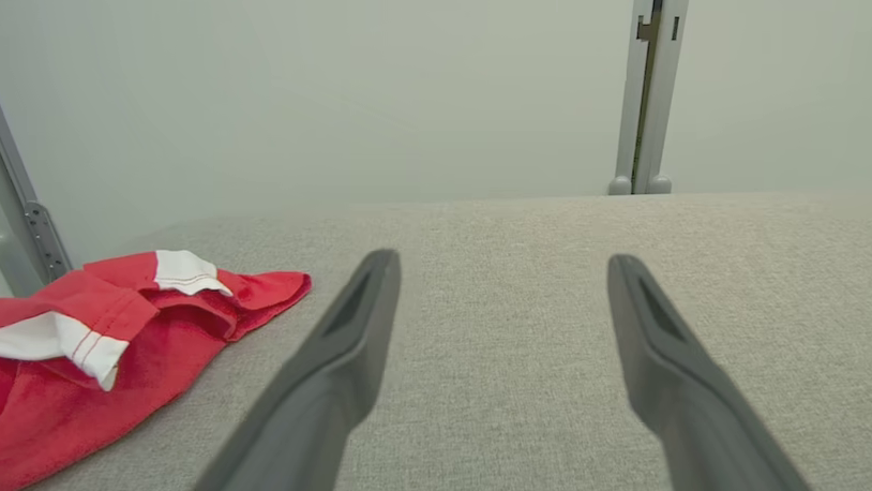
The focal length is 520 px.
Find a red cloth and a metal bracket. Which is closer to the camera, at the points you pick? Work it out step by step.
Red cloth: pixel (3, 386), depth ≈ 23.5 cm
Metal bracket: pixel (51, 255), depth ≈ 84.1 cm
Depths: 23.5 < 84.1
Answer: red cloth
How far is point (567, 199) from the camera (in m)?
0.515
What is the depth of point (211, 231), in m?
0.477
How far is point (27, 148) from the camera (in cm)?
79.7
